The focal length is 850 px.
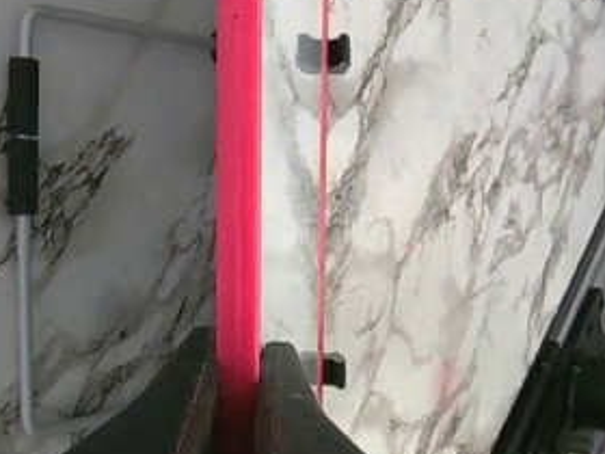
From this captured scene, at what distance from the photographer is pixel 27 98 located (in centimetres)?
29.3

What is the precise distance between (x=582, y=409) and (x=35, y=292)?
21.18 inches

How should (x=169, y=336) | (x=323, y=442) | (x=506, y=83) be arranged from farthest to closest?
(x=506, y=83) → (x=169, y=336) → (x=323, y=442)

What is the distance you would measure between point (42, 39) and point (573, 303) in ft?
1.890

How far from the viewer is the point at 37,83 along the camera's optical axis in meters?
0.296

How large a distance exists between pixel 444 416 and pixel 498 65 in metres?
0.246

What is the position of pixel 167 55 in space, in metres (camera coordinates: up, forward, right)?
(0.070, 0.348, -0.056)

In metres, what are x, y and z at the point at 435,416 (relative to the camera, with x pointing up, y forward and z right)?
(-0.123, 0.552, 0.086)

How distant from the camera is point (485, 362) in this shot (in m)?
0.607

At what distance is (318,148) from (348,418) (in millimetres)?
151

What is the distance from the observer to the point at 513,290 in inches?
25.34

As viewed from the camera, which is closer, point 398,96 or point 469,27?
point 398,96

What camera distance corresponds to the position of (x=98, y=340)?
32.4cm

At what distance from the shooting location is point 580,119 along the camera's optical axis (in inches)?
29.06

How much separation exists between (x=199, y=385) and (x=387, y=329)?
1.289ft

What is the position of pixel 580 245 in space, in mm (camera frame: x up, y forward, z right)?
(-17, 754, 244)

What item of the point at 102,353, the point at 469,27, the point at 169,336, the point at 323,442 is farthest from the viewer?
the point at 469,27

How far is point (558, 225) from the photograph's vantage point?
0.712 m

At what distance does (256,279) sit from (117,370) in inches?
8.85

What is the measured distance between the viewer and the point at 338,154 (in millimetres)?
449

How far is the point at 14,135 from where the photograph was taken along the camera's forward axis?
290 mm

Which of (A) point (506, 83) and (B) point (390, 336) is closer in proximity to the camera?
(B) point (390, 336)

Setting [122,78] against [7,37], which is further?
[122,78]
